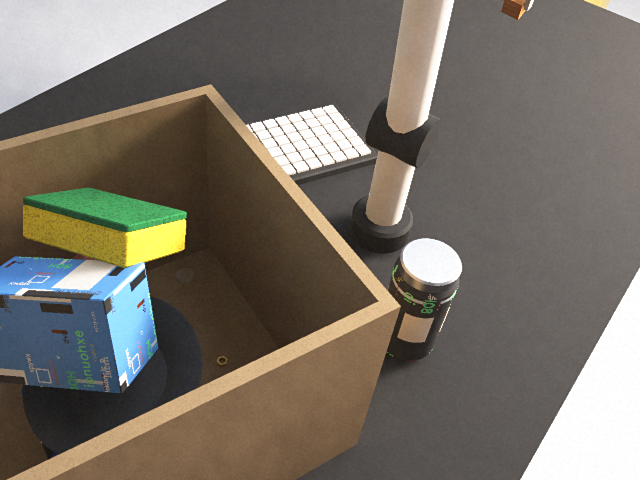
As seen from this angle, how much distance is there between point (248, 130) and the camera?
0.609m

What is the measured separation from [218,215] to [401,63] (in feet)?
0.817

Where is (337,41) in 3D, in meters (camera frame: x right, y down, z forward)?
(0.029, -0.332, 1.136)

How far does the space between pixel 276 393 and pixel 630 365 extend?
5.544 ft

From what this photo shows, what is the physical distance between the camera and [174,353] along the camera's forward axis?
1.872 ft

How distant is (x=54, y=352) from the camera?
1.613ft

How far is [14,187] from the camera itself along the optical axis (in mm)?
590

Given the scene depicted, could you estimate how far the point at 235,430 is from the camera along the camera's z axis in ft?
1.566

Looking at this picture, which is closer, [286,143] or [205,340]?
[205,340]

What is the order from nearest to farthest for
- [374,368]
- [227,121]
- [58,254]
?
[374,368]
[227,121]
[58,254]

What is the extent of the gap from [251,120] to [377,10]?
1.318 feet

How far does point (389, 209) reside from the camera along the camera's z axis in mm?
785

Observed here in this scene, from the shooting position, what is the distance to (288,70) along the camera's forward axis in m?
1.064

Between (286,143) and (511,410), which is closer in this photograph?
(511,410)

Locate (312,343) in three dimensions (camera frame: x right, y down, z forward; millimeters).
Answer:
(-5, 70, 462)

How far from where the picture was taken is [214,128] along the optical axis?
65.0 cm

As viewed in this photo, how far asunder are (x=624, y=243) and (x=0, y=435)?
2.473 ft
